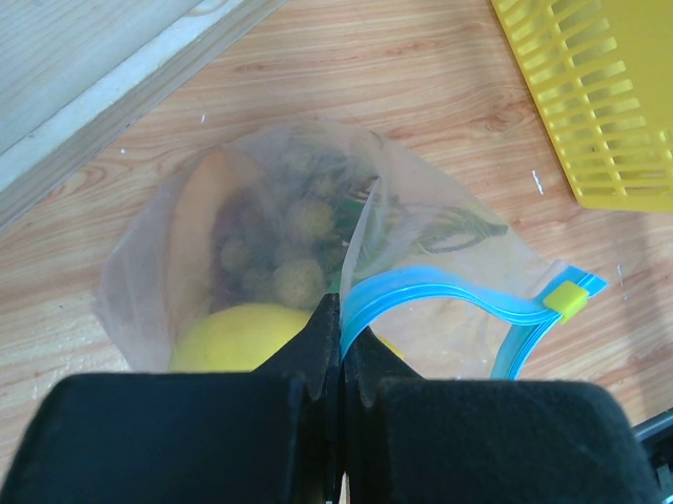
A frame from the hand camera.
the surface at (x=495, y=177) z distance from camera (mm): 397
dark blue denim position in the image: not visible
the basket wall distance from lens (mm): 328
